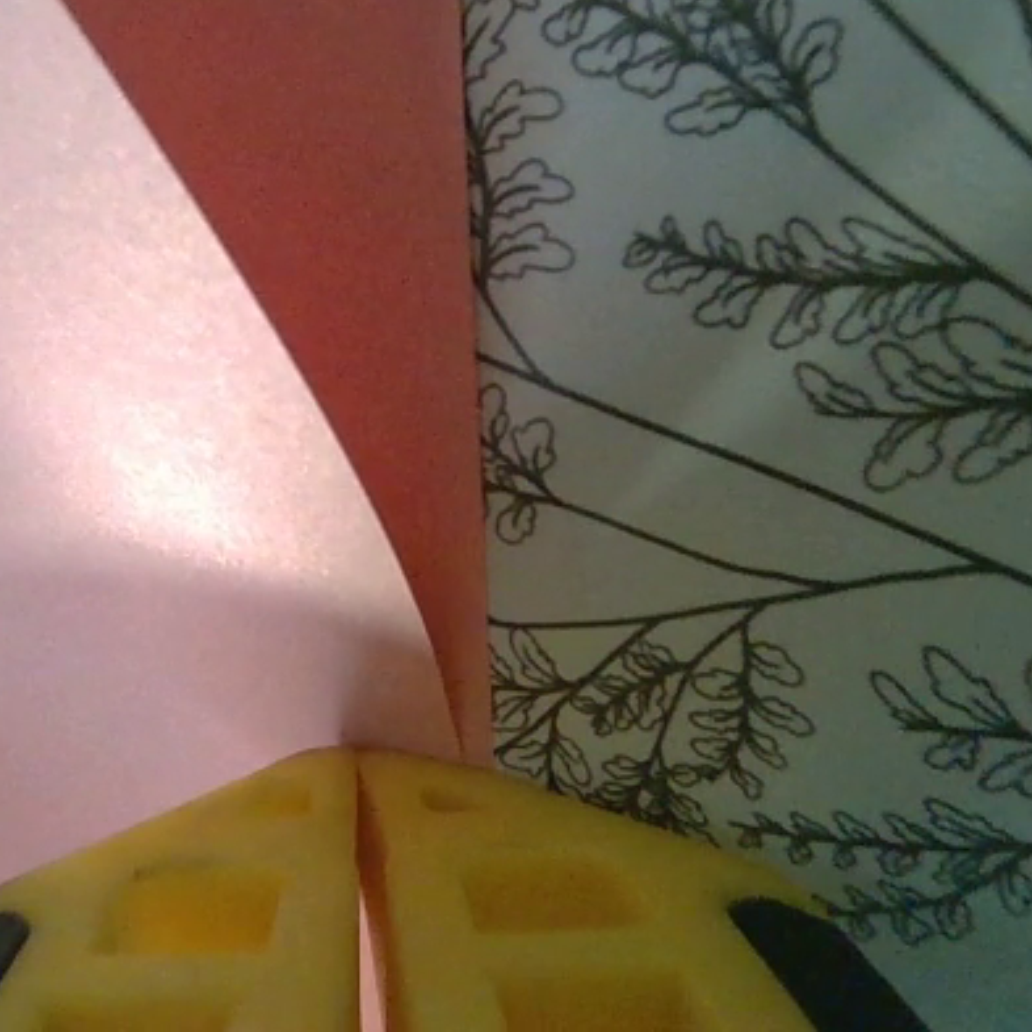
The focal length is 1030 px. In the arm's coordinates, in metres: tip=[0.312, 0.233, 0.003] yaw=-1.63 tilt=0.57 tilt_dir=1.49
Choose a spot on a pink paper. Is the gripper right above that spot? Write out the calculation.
Pink paper: pixel (111, 584)
Spot straight below the gripper: (380, 791)
Gap right in the picture ≈ -0.028 m
Gap up in the picture ≈ 0.014 m
Picture right, in the arm's axes = (cos(yaw), sin(yaw)) = (cos(-1.63), sin(-1.63)) = (-0.059, -0.998)
Picture up, in the arm's axes = (-sin(yaw), cos(yaw)) = (0.998, -0.059)
Move = gap right · picture right + gap up · picture up = -0.028 · (-0.059, -0.998) + 0.014 · (0.998, -0.059) = (0.016, 0.027) m
New position = tip + move = (0.312, 0.233) + (0.016, 0.027) = (0.328, 0.260) m
Distance to move = √(0.016² + 0.027²) = 0.031 m
Lined up (within 0.02 m)? 0.031 ≥ 0.02, so no
